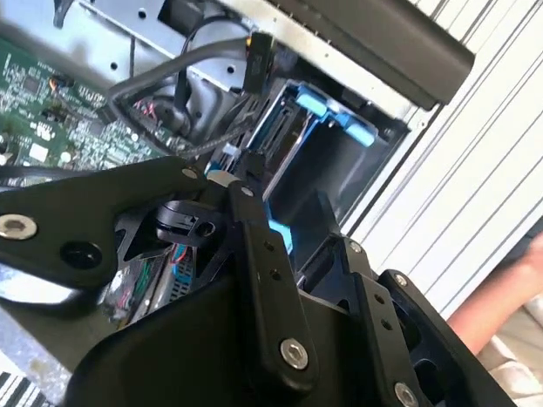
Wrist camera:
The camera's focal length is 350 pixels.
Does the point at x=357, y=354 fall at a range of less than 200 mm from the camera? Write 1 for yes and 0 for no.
1
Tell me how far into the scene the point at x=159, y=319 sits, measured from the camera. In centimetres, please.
About 6.6 cm
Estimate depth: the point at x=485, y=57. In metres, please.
About 0.332 m
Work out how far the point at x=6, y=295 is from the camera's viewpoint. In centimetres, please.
About 5.8 cm
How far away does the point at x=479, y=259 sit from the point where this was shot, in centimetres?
About 42.0 cm
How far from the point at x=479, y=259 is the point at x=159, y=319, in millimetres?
About 451 mm
